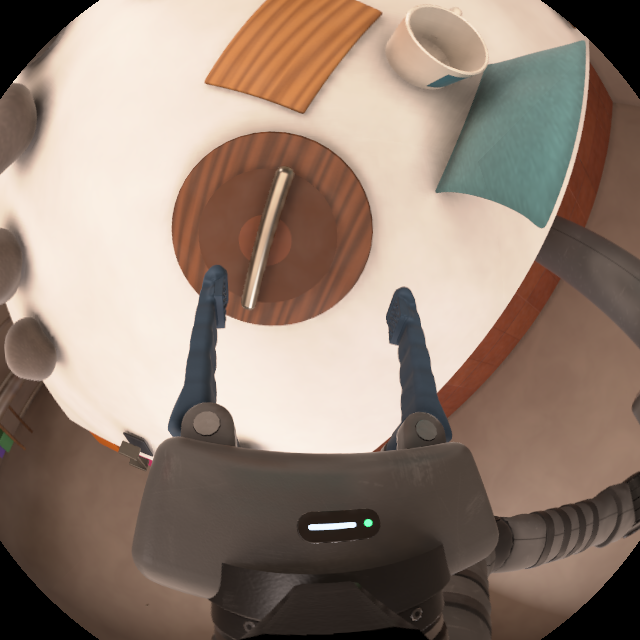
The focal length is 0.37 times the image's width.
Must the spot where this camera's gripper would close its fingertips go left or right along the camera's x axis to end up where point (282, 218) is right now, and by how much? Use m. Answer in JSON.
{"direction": "left", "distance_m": 0.031}

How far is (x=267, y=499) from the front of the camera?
41 millimetres

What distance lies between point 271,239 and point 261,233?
1.2cm

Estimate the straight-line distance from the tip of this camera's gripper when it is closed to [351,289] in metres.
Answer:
0.11

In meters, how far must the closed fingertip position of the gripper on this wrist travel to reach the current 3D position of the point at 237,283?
0.12

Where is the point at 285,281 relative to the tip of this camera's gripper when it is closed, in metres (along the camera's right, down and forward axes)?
(-0.032, -0.022, 0.080)

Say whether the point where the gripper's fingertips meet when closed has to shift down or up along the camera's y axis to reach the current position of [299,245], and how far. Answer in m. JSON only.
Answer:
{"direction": "up", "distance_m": 0.056}

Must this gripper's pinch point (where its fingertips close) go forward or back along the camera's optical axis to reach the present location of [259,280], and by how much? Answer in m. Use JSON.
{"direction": "forward", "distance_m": 0.061}

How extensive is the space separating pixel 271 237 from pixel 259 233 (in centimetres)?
1.2

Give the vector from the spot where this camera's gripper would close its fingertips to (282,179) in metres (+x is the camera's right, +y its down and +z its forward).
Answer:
(-0.026, -0.102, 0.003)

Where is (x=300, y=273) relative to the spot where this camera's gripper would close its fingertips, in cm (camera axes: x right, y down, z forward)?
(-1.5, -3.0, 7.6)

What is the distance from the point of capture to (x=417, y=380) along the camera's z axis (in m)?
0.10

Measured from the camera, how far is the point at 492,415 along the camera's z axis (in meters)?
1.52

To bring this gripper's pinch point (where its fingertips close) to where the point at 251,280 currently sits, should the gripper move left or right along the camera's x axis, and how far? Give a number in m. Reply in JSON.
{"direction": "left", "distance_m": 0.064}

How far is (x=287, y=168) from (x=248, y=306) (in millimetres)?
149

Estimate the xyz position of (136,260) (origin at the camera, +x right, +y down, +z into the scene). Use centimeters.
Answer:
(-25.2, -8.2, 24.5)

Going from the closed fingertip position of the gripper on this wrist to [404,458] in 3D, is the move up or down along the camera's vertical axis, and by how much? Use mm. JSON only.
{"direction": "down", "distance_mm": 60}

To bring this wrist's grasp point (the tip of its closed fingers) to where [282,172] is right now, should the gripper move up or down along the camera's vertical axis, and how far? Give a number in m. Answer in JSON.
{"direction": "up", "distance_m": 0.108}

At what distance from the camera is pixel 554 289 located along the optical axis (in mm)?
1179

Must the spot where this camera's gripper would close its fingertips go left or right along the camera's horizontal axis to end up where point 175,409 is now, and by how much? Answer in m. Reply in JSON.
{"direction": "left", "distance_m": 0.044}
